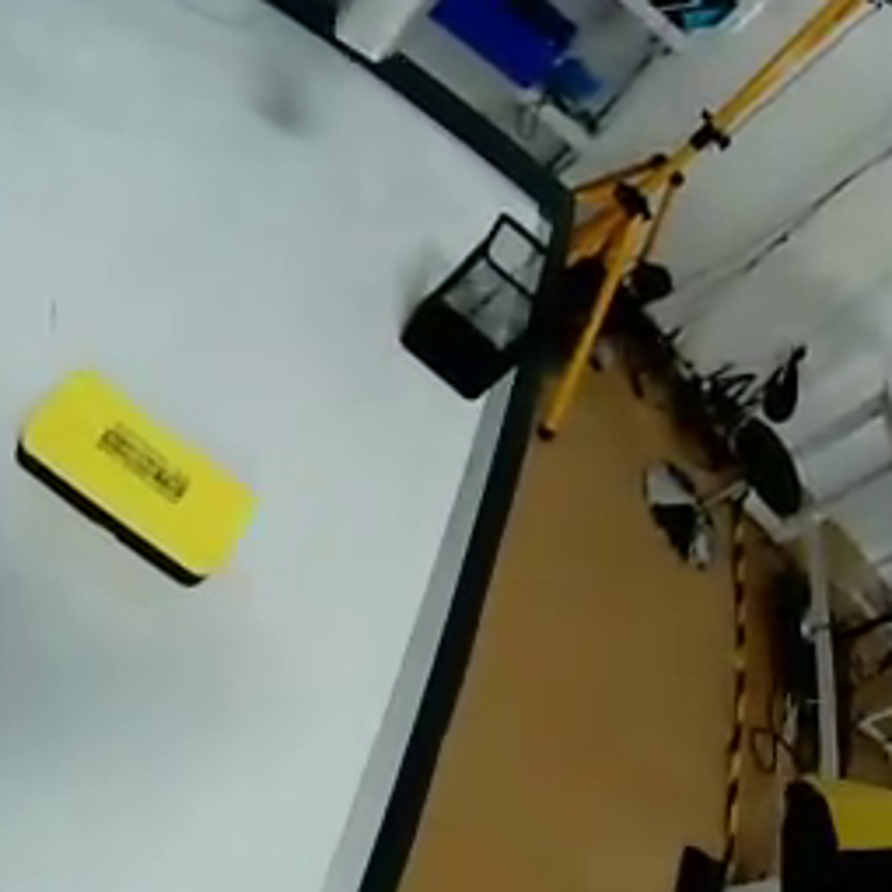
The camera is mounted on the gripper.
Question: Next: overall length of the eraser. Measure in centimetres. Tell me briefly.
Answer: Along its longest axis, the eraser measures 11.2 cm.

